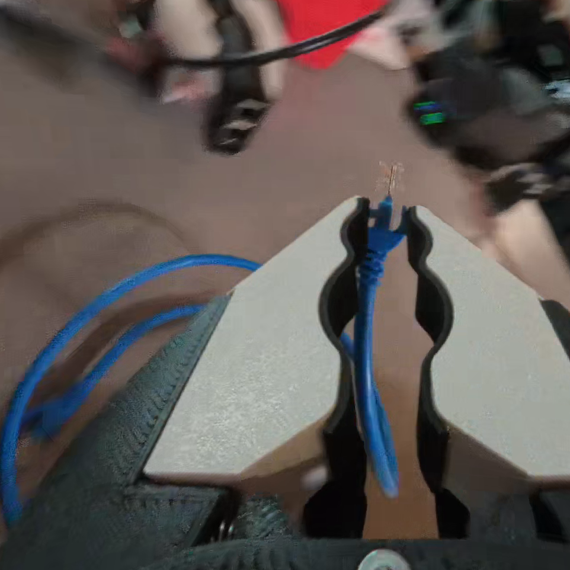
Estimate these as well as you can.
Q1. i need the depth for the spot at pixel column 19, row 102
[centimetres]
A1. 33

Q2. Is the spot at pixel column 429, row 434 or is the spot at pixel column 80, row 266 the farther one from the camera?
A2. spot at pixel column 80, row 266

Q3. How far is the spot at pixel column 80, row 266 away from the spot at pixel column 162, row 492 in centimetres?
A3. 26

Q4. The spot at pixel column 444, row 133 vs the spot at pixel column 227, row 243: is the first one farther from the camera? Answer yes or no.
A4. Yes

